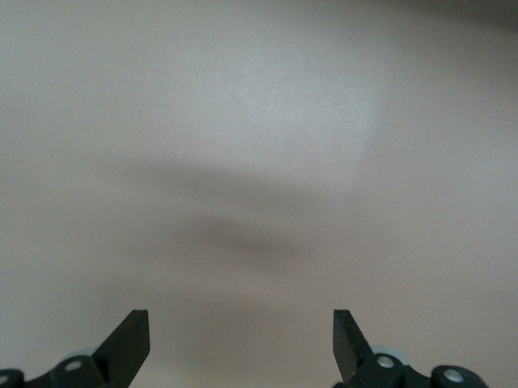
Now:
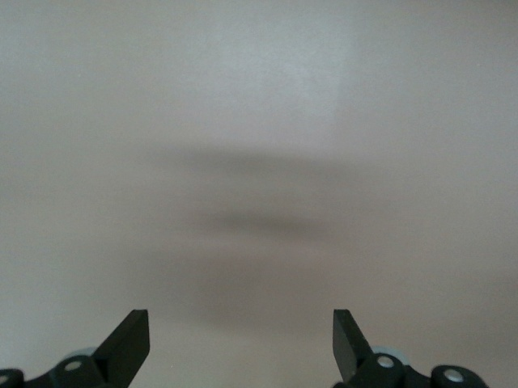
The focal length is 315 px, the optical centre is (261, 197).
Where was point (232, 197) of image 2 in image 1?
[236, 254]
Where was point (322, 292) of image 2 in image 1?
[318, 362]
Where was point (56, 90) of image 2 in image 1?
[61, 121]
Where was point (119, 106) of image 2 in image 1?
[128, 146]
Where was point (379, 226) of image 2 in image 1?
[384, 298]
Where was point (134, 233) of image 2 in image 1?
[123, 282]
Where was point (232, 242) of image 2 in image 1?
[230, 302]
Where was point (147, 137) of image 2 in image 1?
[154, 181]
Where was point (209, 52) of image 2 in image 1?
[233, 105]
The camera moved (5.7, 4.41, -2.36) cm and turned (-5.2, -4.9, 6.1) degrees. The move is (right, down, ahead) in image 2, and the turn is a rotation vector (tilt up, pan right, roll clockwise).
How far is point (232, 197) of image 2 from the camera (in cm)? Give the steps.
Same point in image 1: (236, 254)
Lens distortion: small
Corrected for the turn = (236, 254) rotated by (5.2, 4.9, -6.1) degrees = (268, 226)
Shift in x = 268 − 232 = 36 px
Pixels from centre = 268 − 261 = 7 px
Depth = (focal length × move right − pixels from centre × move ahead) / shift = (315 × 5.7 − 7 × (-2.36)) / 36 = (1795.5 − (-16.52)) / 36 = 1812.02 / 36 = 50.3 cm
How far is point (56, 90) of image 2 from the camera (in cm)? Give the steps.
Same point in image 1: (61, 121)
Lens distortion: small
Corrected for the turn = (61, 121) rotated by (5.2, 4.9, -6.1) degrees = (85, 115)
Shift in x = 85 − 56 = 29 px
Pixels from centre = 85 − 261 = -176 px
Depth = (focal length × move right − pixels from centre × move ahead) / shift = (315 × 5.7 − (-176) × (-2.36)) / 29 = (1795.5 − 415.36) / 29 = 1380.14 / 29 = 47.6 cm
